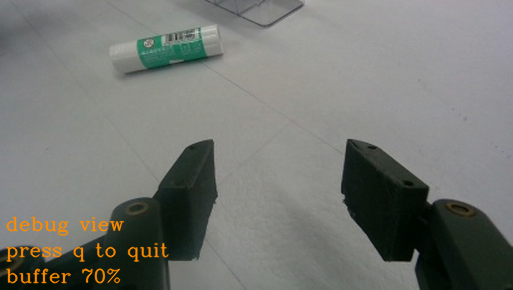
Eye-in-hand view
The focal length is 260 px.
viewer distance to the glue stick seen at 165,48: 22.4 centimetres
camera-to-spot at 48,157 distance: 19.6 centimetres
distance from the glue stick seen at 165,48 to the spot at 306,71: 12.1 centimetres
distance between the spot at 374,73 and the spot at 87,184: 22.1 centimetres
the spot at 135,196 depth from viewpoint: 16.6 centimetres
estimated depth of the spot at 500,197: 13.5 centimetres
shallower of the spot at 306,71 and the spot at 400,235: the spot at 400,235
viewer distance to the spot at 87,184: 17.6 centimetres
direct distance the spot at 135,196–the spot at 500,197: 20.5 centimetres
